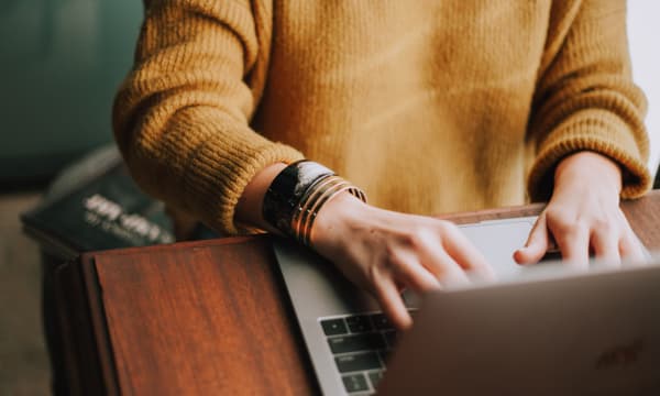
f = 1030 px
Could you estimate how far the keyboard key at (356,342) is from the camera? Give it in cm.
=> 71.2 centimetres
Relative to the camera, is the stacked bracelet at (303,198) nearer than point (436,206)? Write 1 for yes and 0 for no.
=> 1
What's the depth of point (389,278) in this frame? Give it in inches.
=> 29.0 inches
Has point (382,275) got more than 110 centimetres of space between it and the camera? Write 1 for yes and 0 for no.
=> 0
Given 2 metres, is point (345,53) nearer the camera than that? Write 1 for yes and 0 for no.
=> 1
